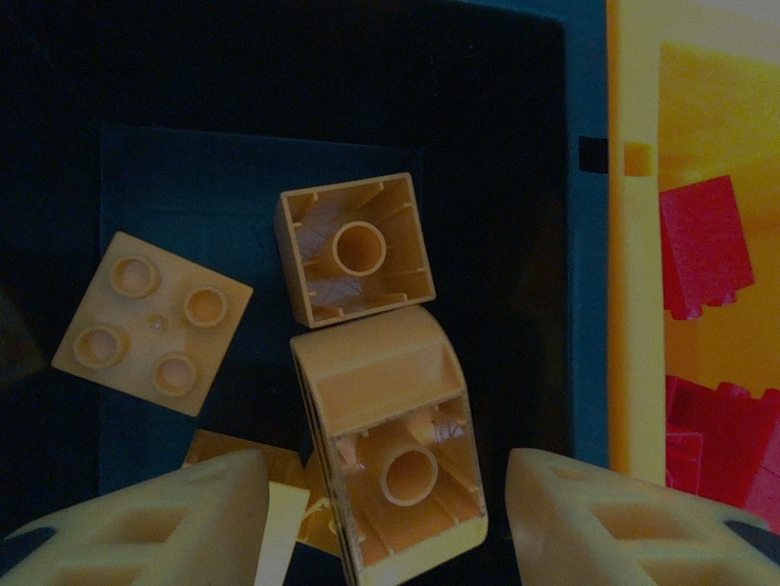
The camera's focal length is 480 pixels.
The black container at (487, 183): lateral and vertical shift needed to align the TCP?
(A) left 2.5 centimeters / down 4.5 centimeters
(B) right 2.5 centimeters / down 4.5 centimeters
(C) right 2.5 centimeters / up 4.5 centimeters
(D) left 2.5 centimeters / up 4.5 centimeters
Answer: C
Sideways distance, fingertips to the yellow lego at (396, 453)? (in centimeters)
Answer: right 0.2 centimeters
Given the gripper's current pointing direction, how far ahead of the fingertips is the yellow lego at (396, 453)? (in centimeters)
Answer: 0.9 centimeters
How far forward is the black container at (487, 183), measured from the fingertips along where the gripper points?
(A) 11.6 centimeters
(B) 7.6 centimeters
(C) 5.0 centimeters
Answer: C
